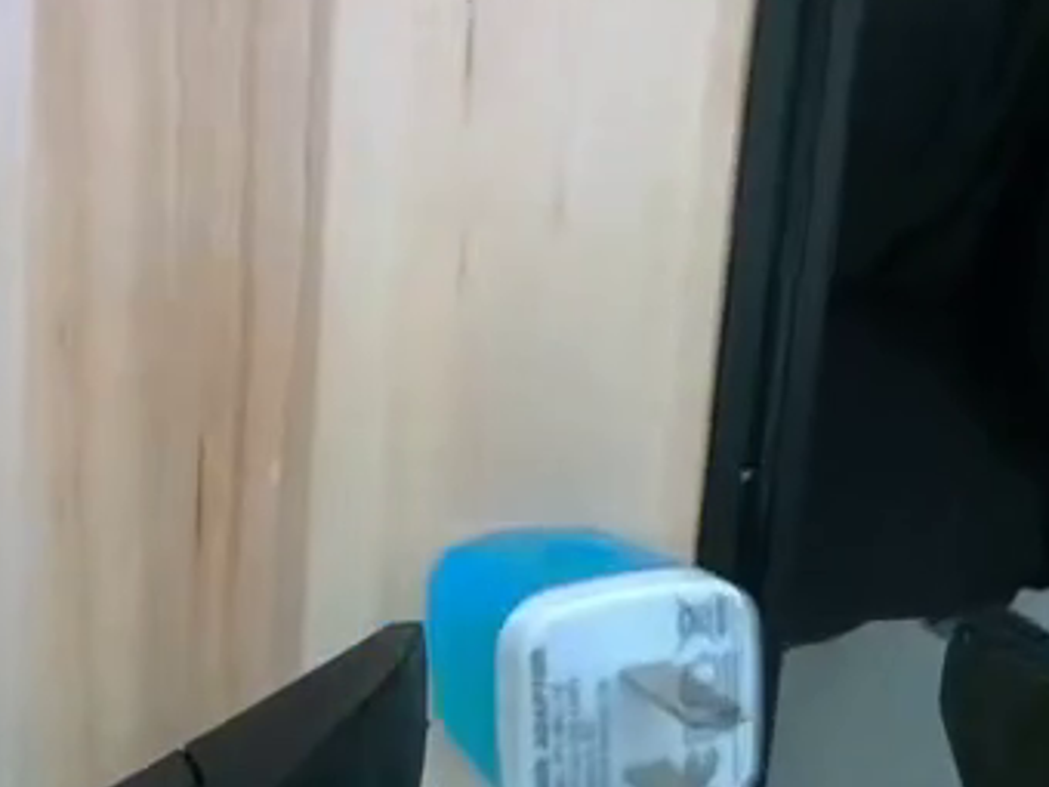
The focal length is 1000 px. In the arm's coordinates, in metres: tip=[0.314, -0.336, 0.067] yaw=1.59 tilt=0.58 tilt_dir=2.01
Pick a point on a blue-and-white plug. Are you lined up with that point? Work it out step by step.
Blue-and-white plug: pixel (587, 695)
Spot straight below the gripper: (611, 633)
Gap right in the picture ≈ -0.003 m
Gap up in the picture ≈ -0.007 m
Picture right, in the arm's axes = (cos(yaw), sin(yaw)) = (cos(1.59), sin(1.59)) = (-0.019, 1.000)
Picture up, in the arm's axes = (-sin(yaw), cos(yaw)) = (-1.000, -0.019)
Move = gap right × picture right + gap up × picture up = -0.003 × (-0.019, 1.000) + (-0.007) × (-1.000, -0.019) = (0.007, -0.003) m
Target = tip + move = (0.314, -0.336) + (0.007, -0.003) = (0.321, -0.339) m
Distance to move = √(0.007² + (-0.003)²) = 0.008 m
Lined up (within 0.02 m)? 0.008 < 0.02, so yes
